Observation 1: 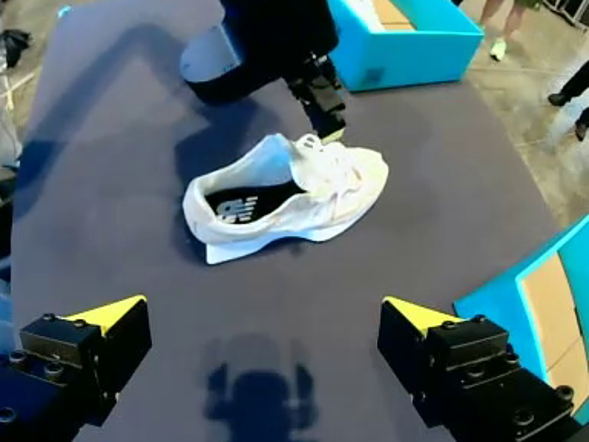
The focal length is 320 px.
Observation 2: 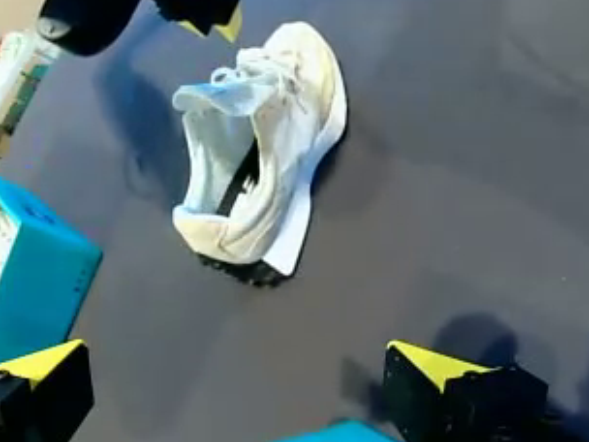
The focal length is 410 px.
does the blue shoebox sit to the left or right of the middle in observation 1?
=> right
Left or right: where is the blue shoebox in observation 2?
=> left
